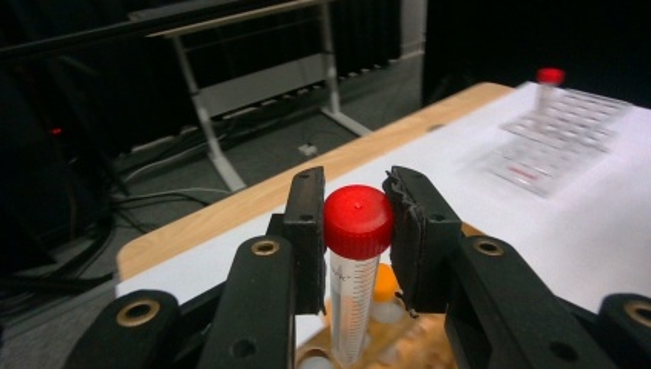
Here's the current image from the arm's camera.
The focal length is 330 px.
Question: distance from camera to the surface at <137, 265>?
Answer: 16.8 inches.

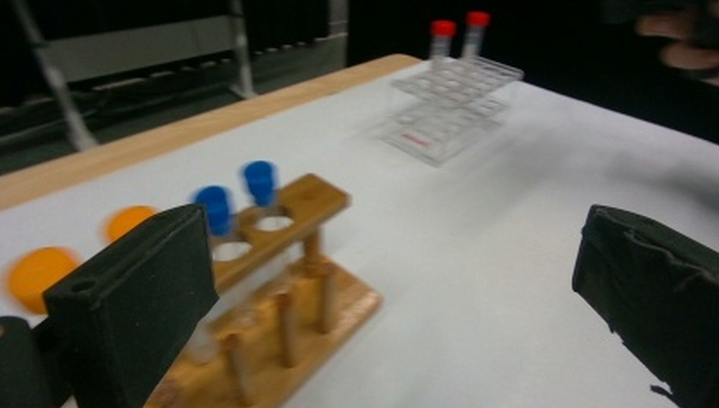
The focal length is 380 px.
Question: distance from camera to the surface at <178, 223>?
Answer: 2.9 inches.

